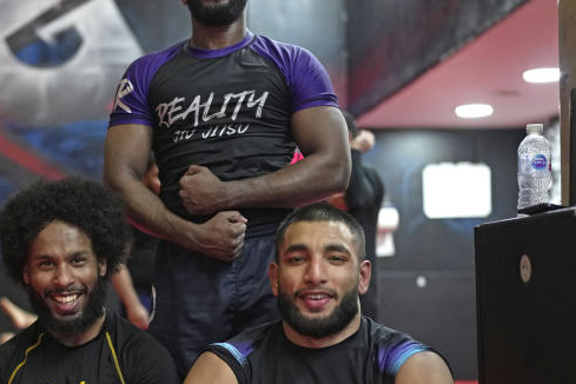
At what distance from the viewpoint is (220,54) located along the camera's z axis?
2.43 meters

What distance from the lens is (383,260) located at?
832 centimetres

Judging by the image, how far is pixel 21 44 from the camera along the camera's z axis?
8.02 m

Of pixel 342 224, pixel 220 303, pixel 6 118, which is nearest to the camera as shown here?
pixel 342 224

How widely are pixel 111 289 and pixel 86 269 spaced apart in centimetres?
547

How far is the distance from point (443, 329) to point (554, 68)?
301cm

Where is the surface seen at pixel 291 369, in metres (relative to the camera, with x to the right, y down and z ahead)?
(0.01, 0.37, 1.89)

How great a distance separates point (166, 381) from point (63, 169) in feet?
20.3

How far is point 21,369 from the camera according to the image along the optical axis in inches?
80.7

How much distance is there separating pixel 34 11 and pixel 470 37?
434 centimetres

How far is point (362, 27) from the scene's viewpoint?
779cm

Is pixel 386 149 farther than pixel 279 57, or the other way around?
pixel 386 149

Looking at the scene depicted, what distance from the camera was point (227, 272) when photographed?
7.60ft

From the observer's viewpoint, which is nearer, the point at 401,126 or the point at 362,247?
the point at 362,247

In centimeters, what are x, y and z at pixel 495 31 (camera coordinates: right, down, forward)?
(109, -85, 511)

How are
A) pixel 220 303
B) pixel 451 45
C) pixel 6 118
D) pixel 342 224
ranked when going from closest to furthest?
1. pixel 342 224
2. pixel 220 303
3. pixel 451 45
4. pixel 6 118

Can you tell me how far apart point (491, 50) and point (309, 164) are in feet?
11.4

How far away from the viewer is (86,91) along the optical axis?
26.5 ft

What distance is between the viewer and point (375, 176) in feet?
15.7

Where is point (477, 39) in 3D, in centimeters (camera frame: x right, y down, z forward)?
(103, -83, 526)

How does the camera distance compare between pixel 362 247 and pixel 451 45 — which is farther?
pixel 451 45

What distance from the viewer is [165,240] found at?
240 cm

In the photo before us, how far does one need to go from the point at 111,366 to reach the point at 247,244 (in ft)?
1.64
